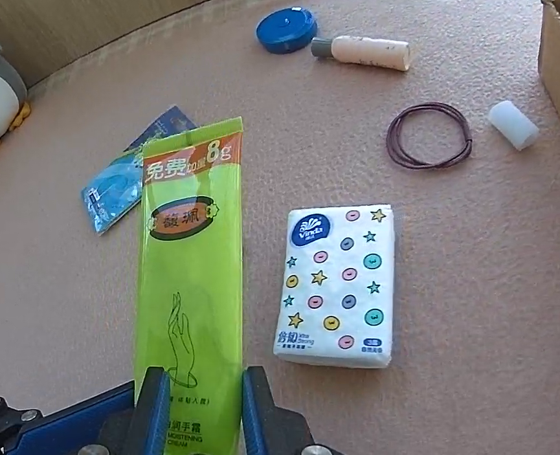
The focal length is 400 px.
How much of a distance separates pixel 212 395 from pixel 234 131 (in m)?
0.095

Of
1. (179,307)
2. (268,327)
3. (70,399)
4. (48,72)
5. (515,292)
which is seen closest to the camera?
(179,307)

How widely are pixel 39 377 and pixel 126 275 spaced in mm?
112

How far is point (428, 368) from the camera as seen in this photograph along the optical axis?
0.578 ft

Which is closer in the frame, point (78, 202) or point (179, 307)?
point (179, 307)

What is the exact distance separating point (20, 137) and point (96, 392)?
0.361 m

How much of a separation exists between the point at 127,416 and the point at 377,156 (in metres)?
0.199

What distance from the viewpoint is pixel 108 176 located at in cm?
30.5

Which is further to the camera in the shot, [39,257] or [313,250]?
[39,257]

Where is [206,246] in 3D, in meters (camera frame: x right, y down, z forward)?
(-0.025, 0.006, 0.133)

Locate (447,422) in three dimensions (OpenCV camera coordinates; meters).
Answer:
(0.083, 0.088, 0.162)

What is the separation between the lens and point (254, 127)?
278 mm

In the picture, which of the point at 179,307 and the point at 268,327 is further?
the point at 268,327

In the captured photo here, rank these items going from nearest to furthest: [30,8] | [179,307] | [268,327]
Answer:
[179,307] → [268,327] → [30,8]

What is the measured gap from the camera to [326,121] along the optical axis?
0.850 feet

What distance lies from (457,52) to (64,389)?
0.372m

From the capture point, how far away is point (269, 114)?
279 millimetres

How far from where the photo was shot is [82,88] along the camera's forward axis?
1.328ft

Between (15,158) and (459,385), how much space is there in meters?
0.493

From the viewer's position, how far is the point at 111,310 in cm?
25.2

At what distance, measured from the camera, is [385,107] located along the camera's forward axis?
0.249 meters

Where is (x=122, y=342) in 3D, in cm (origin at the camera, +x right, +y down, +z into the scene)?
(-10.2, 7.5, 23.8)

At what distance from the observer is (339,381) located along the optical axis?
18.8 centimetres
